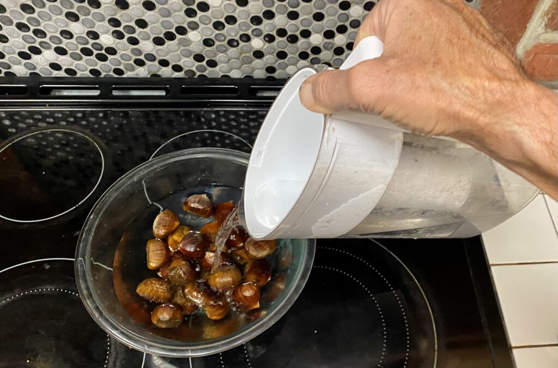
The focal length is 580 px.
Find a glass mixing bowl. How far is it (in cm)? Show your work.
Pixel: (129, 267)
Edge pixels: (87, 219), (291, 304)
Size in the image = √((291 − 87)² + (304 − 219)²) = 221 px
True size ≈ 23.0 cm
Distance from the camera = focal length × true size ÷ size in the image = 580 × 23.0 ÷ 221 = 60.4 cm
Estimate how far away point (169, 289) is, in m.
0.598
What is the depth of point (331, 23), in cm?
64.6
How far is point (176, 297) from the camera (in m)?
0.595
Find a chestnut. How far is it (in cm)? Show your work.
Pixel: (179, 271)
Edge pixels: (159, 270), (196, 272)
Size in the image = √((196 − 159)² + (272 − 270)²) = 37 px
True size ≈ 3.9 cm
Distance from the camera = focal length × true size ÷ size in the image = 580 × 3.9 ÷ 37 = 61.1 cm
